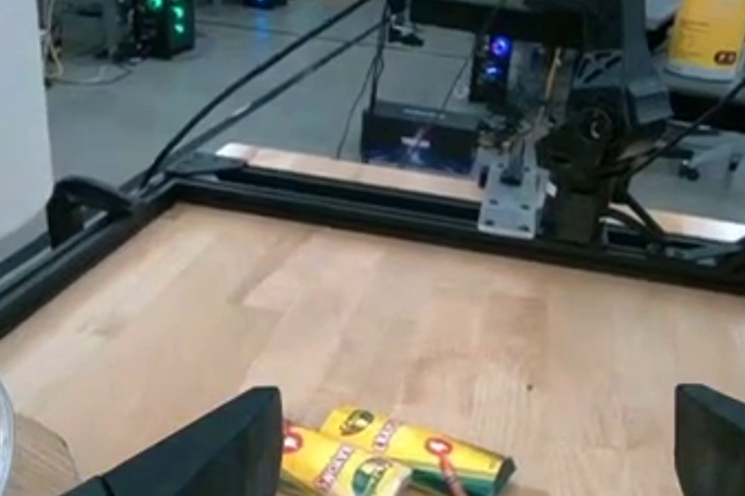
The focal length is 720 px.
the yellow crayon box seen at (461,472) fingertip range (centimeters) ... 26.5
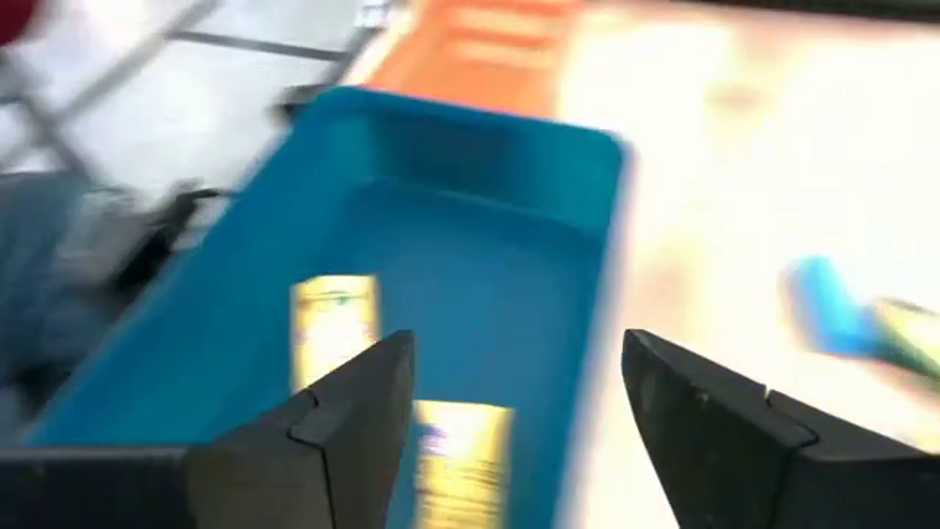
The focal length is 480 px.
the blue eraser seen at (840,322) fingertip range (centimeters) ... 22.5
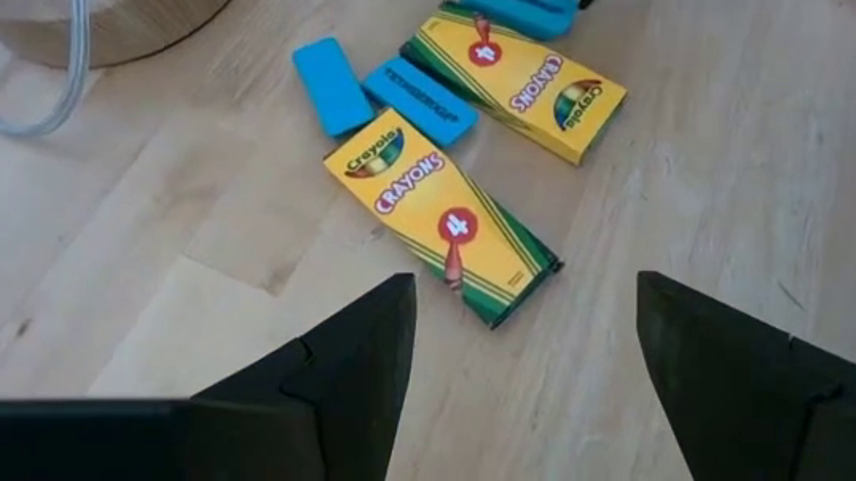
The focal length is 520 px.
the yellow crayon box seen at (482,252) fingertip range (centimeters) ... 7.8
